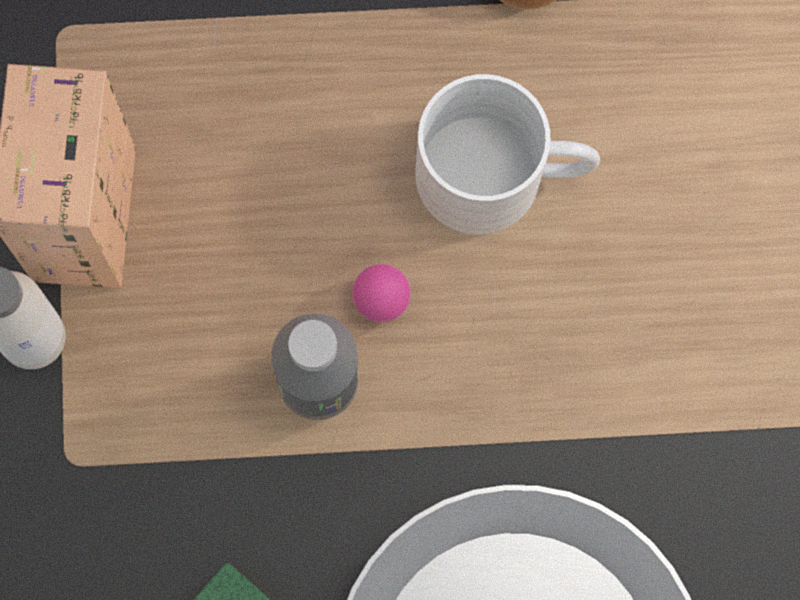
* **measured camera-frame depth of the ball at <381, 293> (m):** 1.31
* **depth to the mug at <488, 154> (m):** 1.37
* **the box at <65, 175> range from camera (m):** 1.20
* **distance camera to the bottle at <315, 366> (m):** 1.22
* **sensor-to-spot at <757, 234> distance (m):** 1.37
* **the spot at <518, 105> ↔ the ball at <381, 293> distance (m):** 0.16
